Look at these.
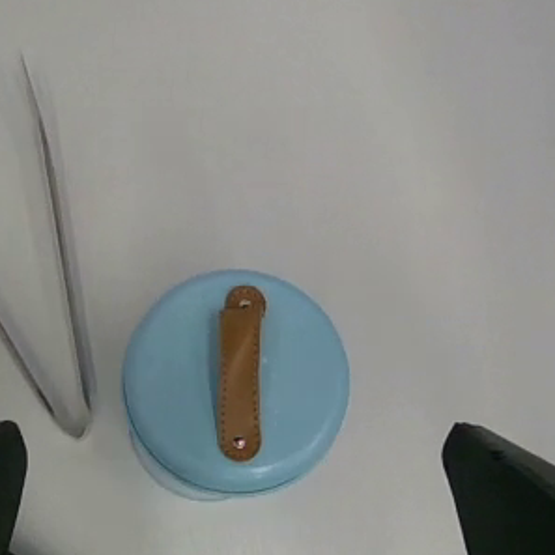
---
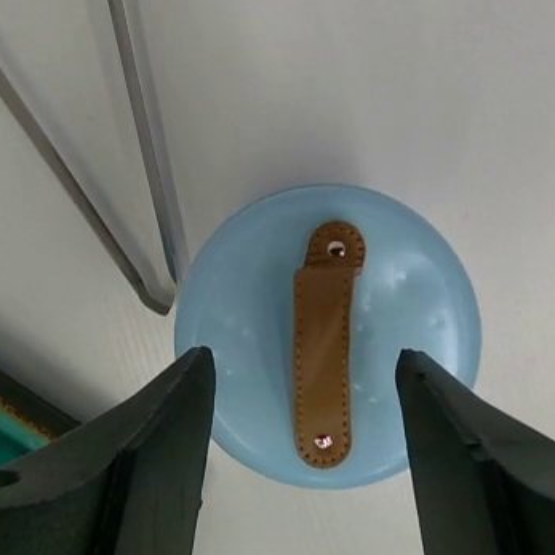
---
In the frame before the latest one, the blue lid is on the left.
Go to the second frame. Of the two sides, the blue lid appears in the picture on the right.
